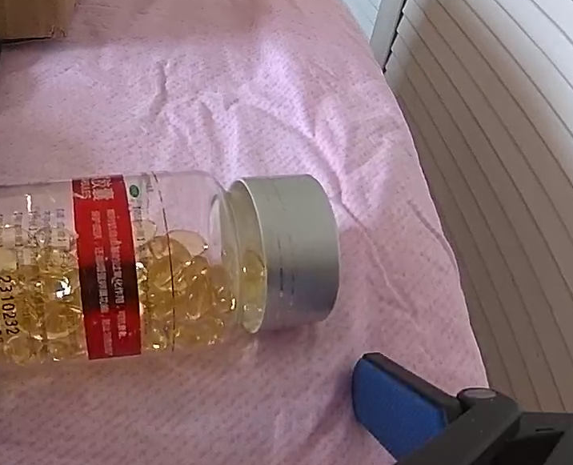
pixel (x=494, y=382)/pixel (x=11, y=446) closer to camera = Pixel (x=11, y=446)
depth to pixel (x=562, y=408) = 391mm
range to pixel (x=119, y=366) = 147mm
dist pixel (x=547, y=128) to pixel (x=494, y=382) = 214mm
viewer distance to pixel (x=547, y=128) = 410mm
nearest pick (pixel (x=181, y=20), pixel (x=430, y=392)) = Pixel (x=430, y=392)
d(pixel (x=119, y=366), pixel (x=562, y=408)) = 360mm
